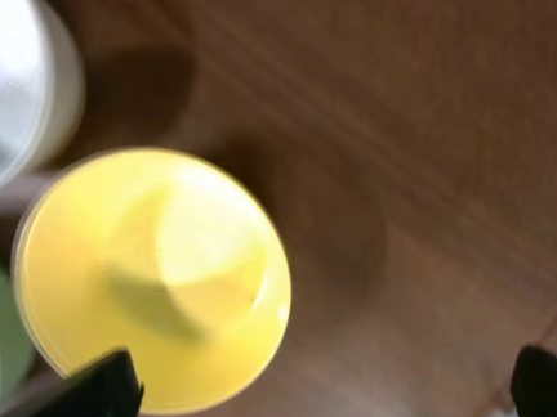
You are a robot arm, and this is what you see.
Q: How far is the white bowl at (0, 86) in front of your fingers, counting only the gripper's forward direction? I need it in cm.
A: roughly 14.8 centimeters
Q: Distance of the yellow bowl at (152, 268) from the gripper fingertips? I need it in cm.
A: roughly 15.9 centimeters
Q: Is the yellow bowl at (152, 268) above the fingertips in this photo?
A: yes
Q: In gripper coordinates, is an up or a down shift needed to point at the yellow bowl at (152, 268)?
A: down
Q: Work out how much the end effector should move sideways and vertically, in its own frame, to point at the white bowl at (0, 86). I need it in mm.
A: left by 166 millimeters; up by 42 millimeters
